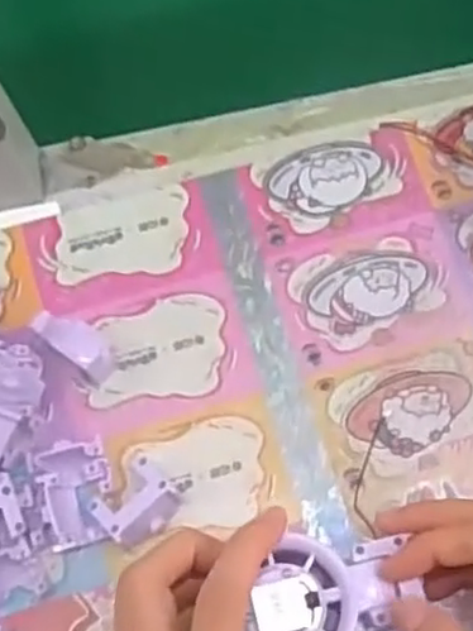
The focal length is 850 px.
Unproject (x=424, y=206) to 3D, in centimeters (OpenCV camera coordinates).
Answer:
(9.8, -5.5, 44.1)

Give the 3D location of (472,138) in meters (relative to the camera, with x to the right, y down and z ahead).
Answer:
(0.126, -0.093, 0.455)

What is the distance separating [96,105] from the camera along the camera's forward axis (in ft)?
2.538

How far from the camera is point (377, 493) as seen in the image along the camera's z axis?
1.266 feet

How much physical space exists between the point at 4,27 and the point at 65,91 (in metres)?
0.066

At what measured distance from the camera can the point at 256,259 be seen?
438 millimetres

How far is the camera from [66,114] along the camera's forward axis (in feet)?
2.527

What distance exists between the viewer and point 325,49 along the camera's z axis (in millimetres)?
782

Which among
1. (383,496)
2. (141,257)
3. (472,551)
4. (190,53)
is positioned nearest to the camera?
(472,551)

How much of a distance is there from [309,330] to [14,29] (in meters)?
0.431

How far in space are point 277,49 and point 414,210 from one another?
38.4 cm

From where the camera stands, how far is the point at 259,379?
1.358ft

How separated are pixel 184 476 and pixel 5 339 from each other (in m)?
0.107

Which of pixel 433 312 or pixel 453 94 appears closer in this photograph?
pixel 433 312

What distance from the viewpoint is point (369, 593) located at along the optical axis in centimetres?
34.5

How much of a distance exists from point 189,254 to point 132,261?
0.028 m

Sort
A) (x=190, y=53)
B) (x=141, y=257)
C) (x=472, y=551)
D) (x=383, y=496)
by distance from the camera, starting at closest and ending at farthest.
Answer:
(x=472, y=551)
(x=383, y=496)
(x=141, y=257)
(x=190, y=53)

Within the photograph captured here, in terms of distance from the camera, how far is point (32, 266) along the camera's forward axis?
0.445 meters

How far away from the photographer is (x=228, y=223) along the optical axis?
446 mm

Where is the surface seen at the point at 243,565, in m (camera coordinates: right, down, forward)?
(0.003, 0.095, 0.316)

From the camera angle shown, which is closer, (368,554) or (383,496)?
(368,554)

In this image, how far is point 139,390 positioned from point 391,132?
189mm
